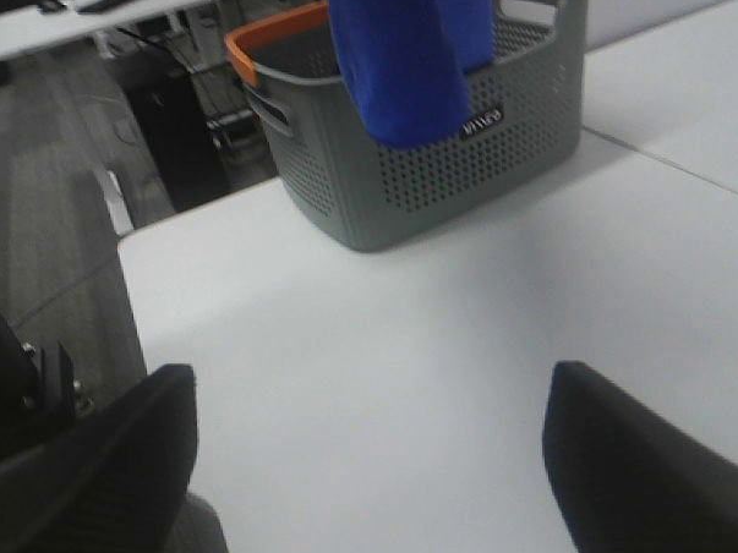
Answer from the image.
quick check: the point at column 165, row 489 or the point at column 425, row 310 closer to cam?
point at column 165, row 489
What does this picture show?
A grey basket with small holes stands on a white table with blue fabric draped over its side, and dark gripper fingers show at the bottom edge.
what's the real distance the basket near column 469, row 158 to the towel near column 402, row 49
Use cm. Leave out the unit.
28.3
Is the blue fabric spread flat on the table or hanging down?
The blue fabric is hanging down over the side of the basket.
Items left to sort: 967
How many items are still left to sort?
There are 967 items left to sort.
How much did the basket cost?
Can't tell from the photo.
